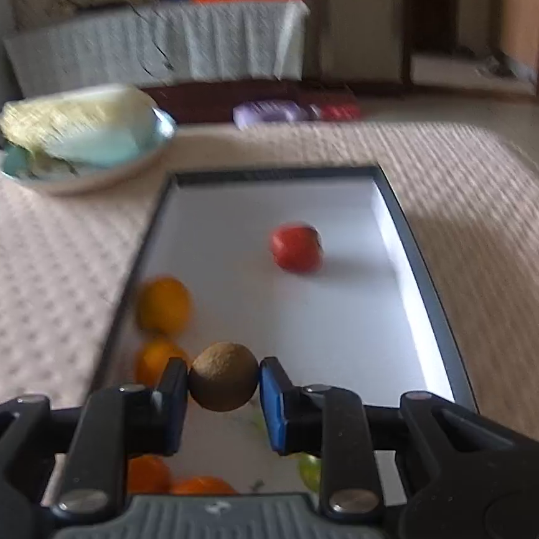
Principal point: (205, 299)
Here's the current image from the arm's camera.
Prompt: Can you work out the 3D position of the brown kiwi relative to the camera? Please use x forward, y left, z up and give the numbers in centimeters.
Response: (13.7, -0.1, -3.5)

